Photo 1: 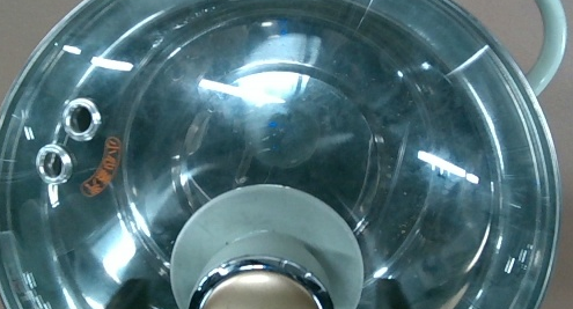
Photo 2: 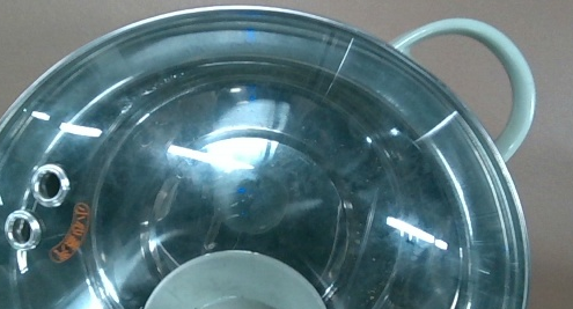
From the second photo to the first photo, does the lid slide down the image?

no

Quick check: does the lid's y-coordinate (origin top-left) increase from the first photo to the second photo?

yes

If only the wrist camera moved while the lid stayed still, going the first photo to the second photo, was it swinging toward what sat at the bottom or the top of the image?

the top

